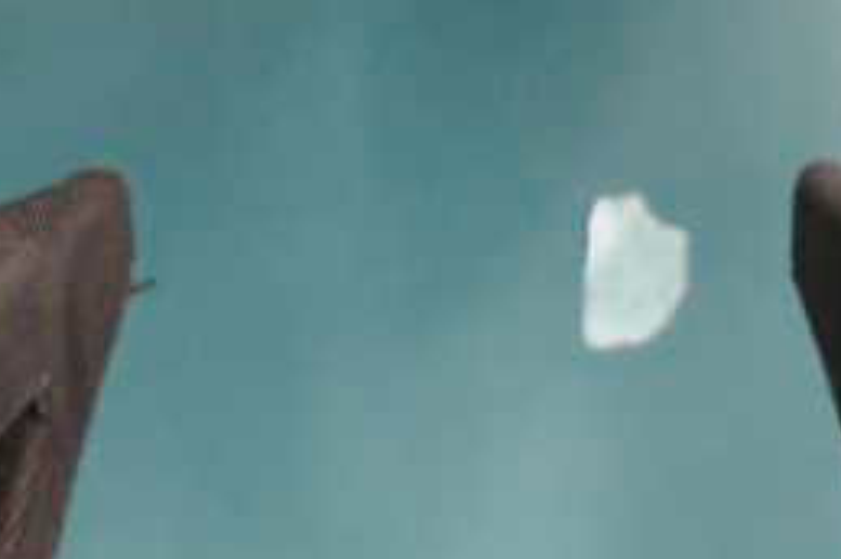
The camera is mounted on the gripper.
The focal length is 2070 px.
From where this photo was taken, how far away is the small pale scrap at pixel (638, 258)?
24.4 cm.

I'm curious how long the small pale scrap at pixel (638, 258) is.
1.8 cm.

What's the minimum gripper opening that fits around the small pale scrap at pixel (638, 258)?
1.2 cm.

